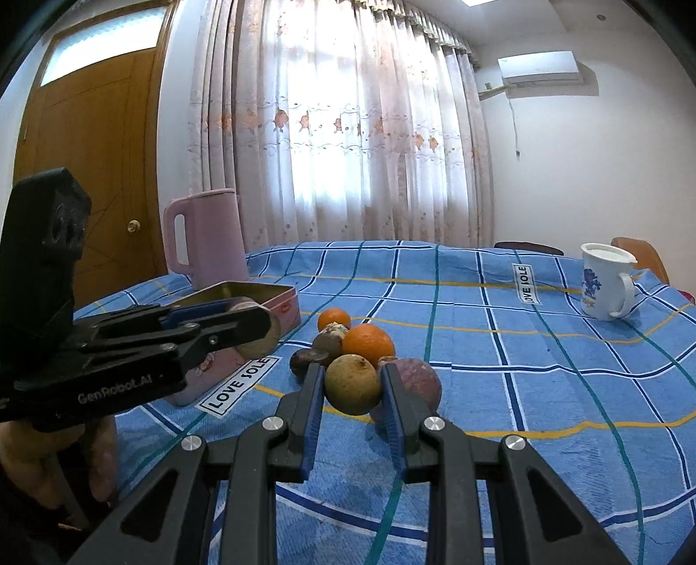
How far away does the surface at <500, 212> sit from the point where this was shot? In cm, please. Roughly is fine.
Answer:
225 cm.
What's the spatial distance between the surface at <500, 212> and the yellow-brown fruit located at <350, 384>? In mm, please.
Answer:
2684 mm.
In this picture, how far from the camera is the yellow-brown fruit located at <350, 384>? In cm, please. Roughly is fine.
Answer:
10 cm.
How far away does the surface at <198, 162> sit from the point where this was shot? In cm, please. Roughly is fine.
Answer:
93 cm.
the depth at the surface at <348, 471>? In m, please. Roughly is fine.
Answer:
0.13 m.
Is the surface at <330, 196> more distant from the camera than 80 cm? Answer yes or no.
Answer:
Yes.
